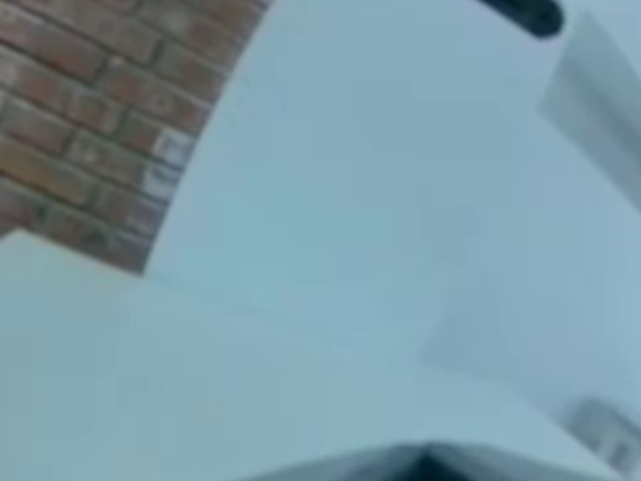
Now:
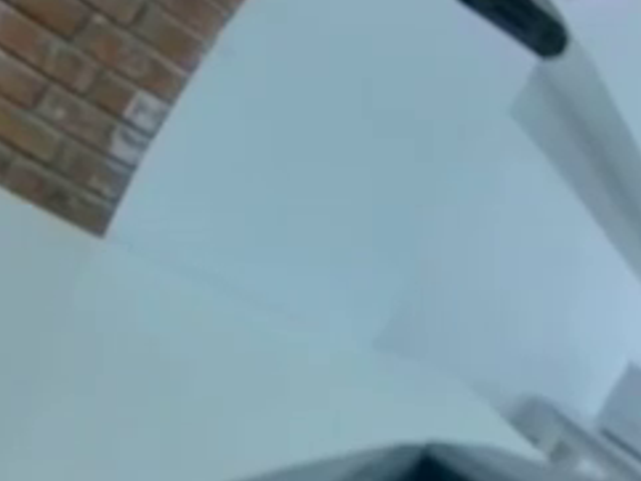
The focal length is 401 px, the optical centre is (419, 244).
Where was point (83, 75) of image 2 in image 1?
[108, 118]
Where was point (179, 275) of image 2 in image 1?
[219, 306]
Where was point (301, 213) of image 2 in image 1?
[337, 234]
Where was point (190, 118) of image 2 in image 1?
[216, 147]
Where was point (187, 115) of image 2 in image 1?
[213, 145]
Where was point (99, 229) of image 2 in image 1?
[138, 267]
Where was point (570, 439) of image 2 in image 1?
[629, 439]
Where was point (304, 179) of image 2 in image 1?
[336, 199]
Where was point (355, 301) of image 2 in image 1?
[398, 318]
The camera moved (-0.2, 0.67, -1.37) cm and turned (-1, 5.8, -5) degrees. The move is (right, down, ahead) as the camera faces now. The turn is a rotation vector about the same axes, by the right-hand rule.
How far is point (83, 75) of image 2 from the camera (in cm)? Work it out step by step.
In image 1: (108, 118)
Lens distortion: too large to triangulate
Depth by eye ~ 44.9 cm
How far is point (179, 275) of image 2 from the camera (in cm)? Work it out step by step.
In image 1: (219, 306)
Lens distortion: too large to triangulate
Depth by eye ~ 43.2 cm
